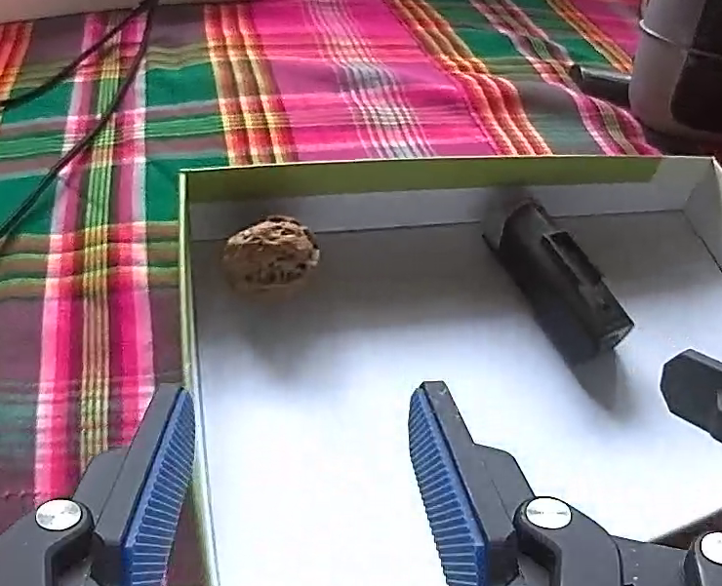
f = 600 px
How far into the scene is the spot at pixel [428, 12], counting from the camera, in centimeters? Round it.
37 centimeters
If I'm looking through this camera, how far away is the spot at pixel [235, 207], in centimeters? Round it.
21 centimeters
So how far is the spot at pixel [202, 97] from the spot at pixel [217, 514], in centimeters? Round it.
20 centimeters
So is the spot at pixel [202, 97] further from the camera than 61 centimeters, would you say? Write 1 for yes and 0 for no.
0
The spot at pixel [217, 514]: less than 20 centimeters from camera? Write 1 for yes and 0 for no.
1
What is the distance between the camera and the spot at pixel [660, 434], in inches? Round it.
8 inches
